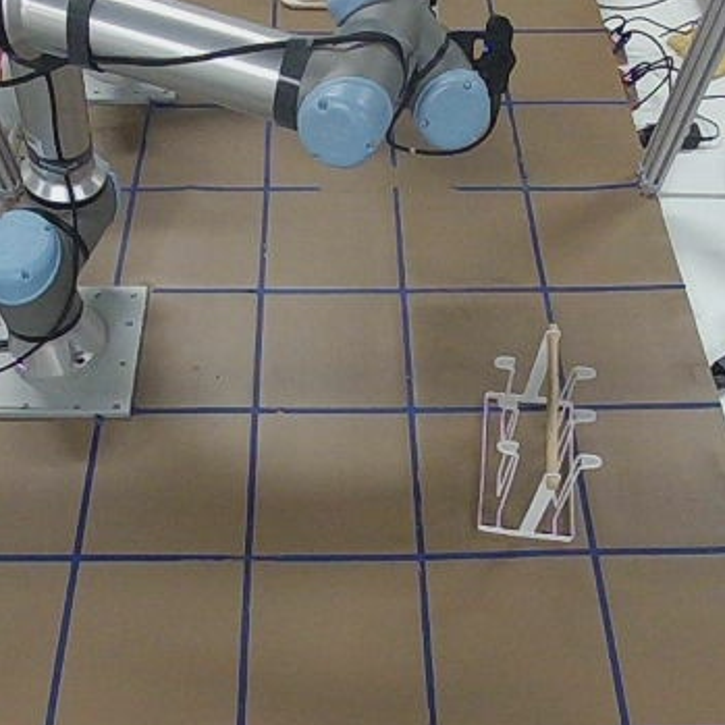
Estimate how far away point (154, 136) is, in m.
1.500
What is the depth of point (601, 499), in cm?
110.4
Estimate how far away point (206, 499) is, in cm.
111.0
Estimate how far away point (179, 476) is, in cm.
112.9
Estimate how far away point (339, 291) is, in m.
1.302
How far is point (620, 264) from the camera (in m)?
1.324
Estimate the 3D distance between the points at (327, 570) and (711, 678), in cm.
51.1
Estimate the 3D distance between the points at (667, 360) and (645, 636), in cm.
46.2
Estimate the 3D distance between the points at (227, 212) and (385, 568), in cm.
73.1
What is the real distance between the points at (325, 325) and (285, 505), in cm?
33.4
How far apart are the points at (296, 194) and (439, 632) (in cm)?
84.3
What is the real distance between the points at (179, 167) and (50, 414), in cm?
57.3
